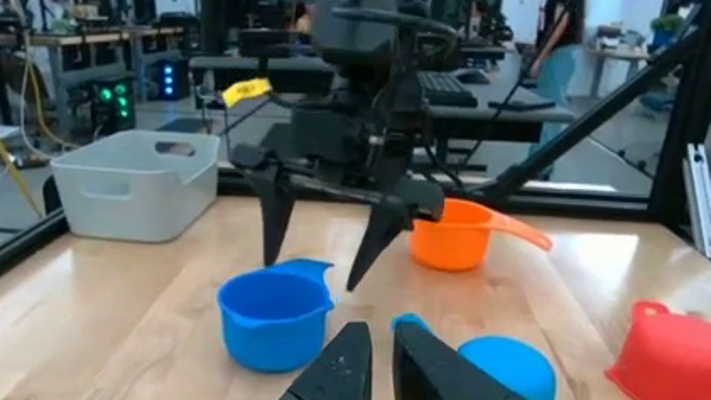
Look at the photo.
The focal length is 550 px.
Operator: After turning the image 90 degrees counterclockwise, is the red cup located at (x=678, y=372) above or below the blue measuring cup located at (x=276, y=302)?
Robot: above
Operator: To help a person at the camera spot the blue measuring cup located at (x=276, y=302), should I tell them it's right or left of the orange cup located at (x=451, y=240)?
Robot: left
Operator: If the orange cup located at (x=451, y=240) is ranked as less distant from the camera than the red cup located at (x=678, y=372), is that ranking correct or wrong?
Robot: wrong
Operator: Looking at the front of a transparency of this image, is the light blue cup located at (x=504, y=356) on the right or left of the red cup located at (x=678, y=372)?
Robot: left
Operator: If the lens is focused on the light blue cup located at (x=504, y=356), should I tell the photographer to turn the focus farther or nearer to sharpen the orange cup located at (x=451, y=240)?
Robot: farther
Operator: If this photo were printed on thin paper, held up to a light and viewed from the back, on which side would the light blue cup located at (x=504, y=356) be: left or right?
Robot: left
